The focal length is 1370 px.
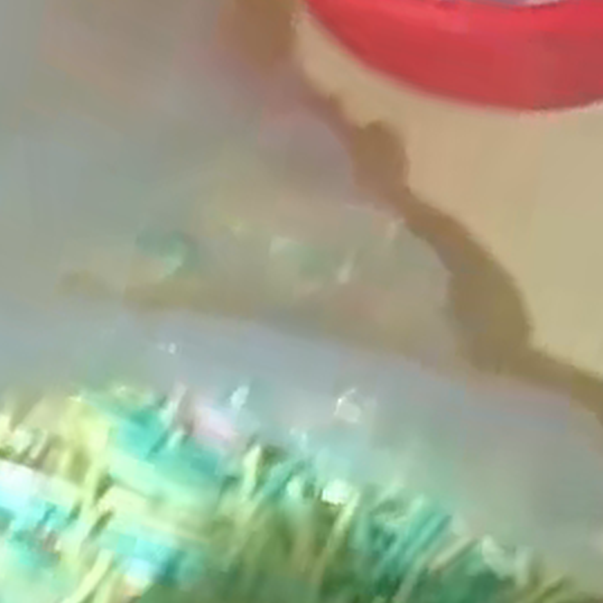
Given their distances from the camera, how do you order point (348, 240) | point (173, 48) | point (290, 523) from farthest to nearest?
point (173, 48), point (348, 240), point (290, 523)

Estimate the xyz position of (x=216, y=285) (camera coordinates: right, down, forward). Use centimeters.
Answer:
(-2.9, -0.5, 48.0)

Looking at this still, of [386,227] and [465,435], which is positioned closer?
[465,435]

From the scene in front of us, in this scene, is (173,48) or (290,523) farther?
(173,48)

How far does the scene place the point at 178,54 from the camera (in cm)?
56.1

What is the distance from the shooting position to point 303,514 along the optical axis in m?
0.428

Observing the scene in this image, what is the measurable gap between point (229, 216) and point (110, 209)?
42 millimetres

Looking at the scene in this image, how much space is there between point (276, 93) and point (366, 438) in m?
0.186

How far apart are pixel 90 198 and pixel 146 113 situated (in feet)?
0.176

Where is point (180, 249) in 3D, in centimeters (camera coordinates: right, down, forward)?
(-4.2, -1.8, 48.9)

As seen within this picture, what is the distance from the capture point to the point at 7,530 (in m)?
0.421

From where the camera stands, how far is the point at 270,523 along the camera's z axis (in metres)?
0.425

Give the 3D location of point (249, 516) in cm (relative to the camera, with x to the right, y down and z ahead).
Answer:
(-1.6, 6.6, 42.5)

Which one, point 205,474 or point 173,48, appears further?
point 173,48

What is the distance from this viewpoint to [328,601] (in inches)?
16.28

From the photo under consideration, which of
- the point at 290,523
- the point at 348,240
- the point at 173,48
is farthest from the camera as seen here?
the point at 173,48

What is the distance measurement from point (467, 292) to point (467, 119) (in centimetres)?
16.4

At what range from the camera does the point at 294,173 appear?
1.733 ft

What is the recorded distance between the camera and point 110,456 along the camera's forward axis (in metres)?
0.431

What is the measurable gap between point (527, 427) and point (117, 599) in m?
0.151

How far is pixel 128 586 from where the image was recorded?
408mm

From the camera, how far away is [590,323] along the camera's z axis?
2.002 ft

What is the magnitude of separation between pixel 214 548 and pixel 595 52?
0.924 ft
